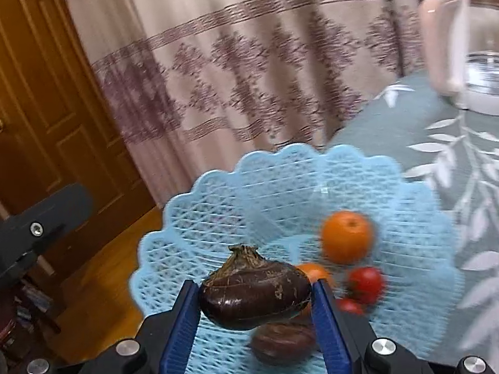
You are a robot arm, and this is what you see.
Prompt: Camera-to-dark brown fruit located at (254, 290) range?
[1] 10.7 cm
[2] 20.1 cm
Response: [1] 10.7 cm

Prompt: How much is the width of the dark brown fruit located at (254, 290)?
[1] 3.6 cm
[2] 2.3 cm
Response: [1] 3.6 cm

Prompt: How far apart are the light-blue lattice basket located at (274, 203) and the dark brown fruit located at (254, 290) in real space, point to point?
[1] 32.5 cm
[2] 17.6 cm
Response: [2] 17.6 cm

